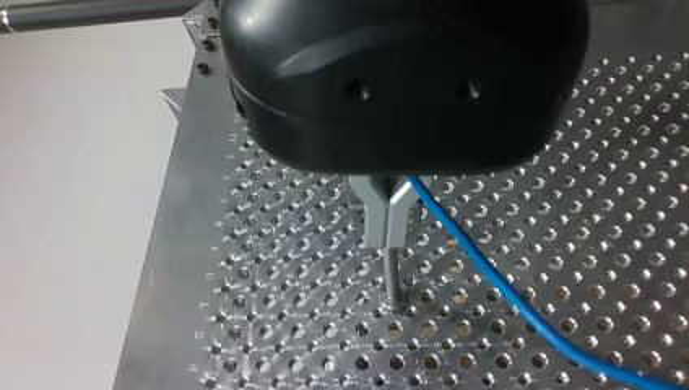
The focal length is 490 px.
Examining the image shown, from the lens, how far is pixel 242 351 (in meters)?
0.30

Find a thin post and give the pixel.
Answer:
(390,281)

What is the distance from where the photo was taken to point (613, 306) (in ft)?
0.95

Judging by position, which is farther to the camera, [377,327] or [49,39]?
[49,39]

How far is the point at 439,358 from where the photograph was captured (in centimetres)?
28.6

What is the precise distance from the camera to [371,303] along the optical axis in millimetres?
308

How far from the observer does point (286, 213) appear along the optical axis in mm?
348

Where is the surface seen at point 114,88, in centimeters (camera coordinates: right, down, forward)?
(-23.6, -12.2, 49.6)

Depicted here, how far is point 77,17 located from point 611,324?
60.1 centimetres

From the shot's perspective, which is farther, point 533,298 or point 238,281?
point 238,281

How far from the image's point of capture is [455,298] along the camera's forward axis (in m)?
0.31

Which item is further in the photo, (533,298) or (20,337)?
(20,337)

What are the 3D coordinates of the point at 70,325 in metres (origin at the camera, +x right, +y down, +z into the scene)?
(-0.206, 0.085, 0.365)

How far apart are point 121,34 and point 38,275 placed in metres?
0.29

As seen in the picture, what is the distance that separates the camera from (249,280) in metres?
0.33

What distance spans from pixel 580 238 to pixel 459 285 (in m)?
0.09

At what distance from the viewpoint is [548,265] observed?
30.7cm

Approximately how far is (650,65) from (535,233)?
179 mm
